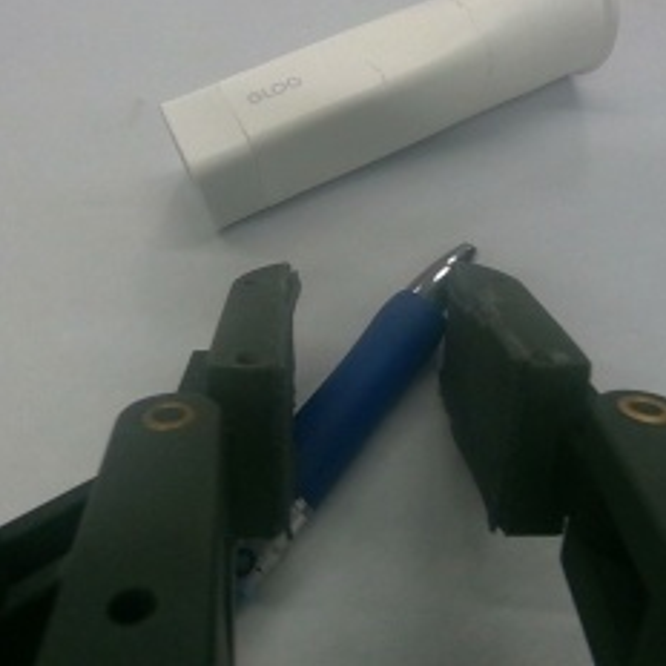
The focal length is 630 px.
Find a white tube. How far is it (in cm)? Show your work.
Location: (294, 122)
Edges: (373, 20), (423, 136)
Span in the image = √((423 - 373)² + (136 - 20)²) = 126 px
Physical span ≈ 2.4 cm
Depth = focal length × physical span / span in the image = 630 × 2.4 / 126 = 12.0 cm
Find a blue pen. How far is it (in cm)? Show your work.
Location: (351, 403)
Edges: (319, 391), (372, 431)
Span in the image = √((372 - 319)² + (431 - 391)²) = 66 px
Physical span ≈ 1.1 cm
Depth = focal length × physical span / span in the image = 630 × 1.1 / 66 = 10.5 cm
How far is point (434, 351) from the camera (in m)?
0.103
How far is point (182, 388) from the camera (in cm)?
8.3
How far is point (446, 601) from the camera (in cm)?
9.2
